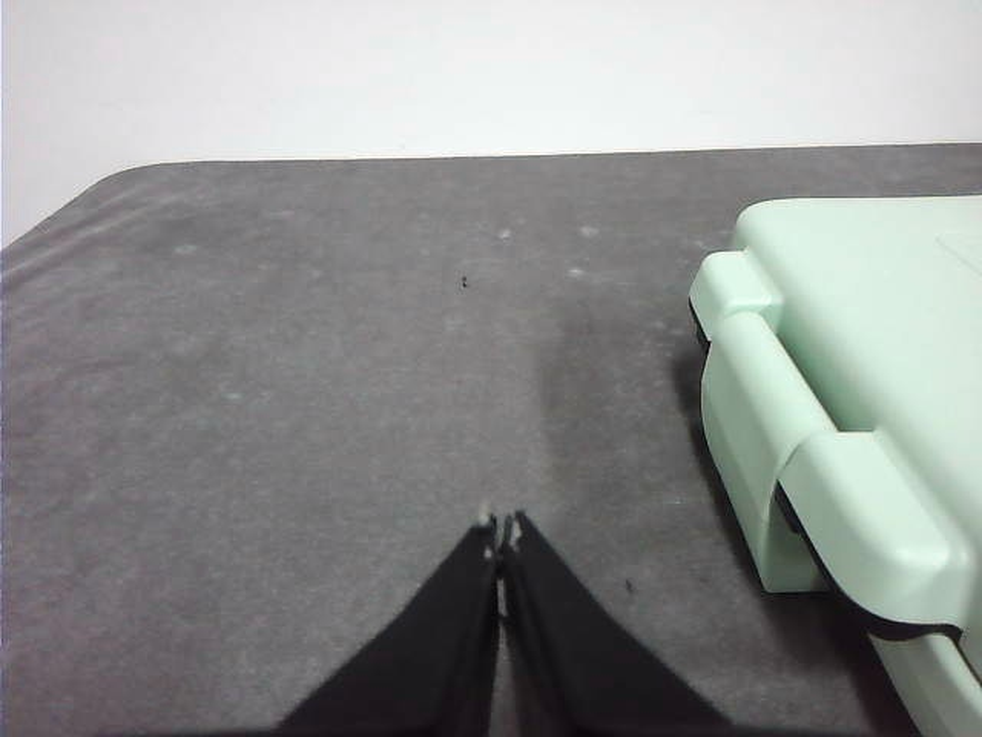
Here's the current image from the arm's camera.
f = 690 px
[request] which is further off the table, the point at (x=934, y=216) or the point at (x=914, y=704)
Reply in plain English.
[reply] It's the point at (x=934, y=216).
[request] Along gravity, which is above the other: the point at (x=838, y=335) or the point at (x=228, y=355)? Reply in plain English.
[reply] The point at (x=838, y=335) is higher.
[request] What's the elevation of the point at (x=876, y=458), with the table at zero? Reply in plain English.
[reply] Its height is 7.9 cm.
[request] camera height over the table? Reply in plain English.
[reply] The camera is at 20.8 cm.
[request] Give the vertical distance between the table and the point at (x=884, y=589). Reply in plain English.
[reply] It's 6.7 cm up.
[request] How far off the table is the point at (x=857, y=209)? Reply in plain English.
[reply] Its height is 8.8 cm.
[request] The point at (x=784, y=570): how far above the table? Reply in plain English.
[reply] Its height is 1.5 cm.
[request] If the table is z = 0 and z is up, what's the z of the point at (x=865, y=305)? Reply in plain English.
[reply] Its height is 8.7 cm.
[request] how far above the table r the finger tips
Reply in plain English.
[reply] The tips are 11.5 cm up.
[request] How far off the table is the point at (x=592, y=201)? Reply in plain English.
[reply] It's 0.0 cm up.
